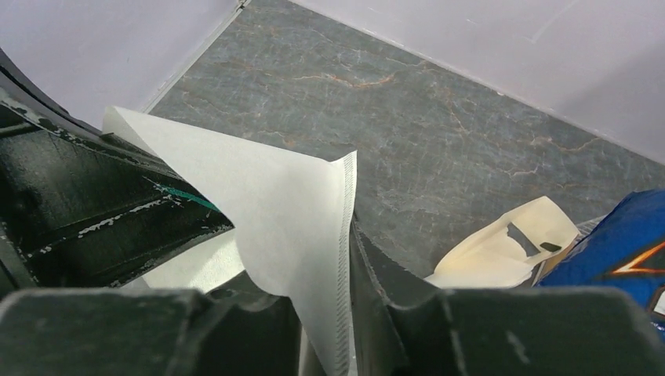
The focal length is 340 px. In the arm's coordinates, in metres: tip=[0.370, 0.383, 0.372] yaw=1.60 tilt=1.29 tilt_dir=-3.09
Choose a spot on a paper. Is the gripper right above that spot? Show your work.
Paper: at (285, 231)
Going straight down, the gripper lands at: (326, 228)
Gap right in the image ≈ -0.015 m
Gap up in the image ≈ -0.007 m
Image right, in the arm's axes = (cos(yaw), sin(yaw)) = (cos(1.60), sin(1.60)) = (-0.029, 1.000)
Image up, in the arm's axes = (-sin(yaw), cos(yaw)) = (-1.000, -0.029)
Move = gap right × image right + gap up × image up = -0.015 × (-0.029, 1.000) + (-0.007) × (-1.000, -0.029) = (0.007, -0.015) m
Goal = tip + move = (0.370, 0.383) + (0.007, -0.015) = (0.377, 0.368) m
Length of the move = √(0.007² + (-0.015)²) = 0.017 m
Lined up (within 0.02 m)? 0.017 < 0.02, so yes
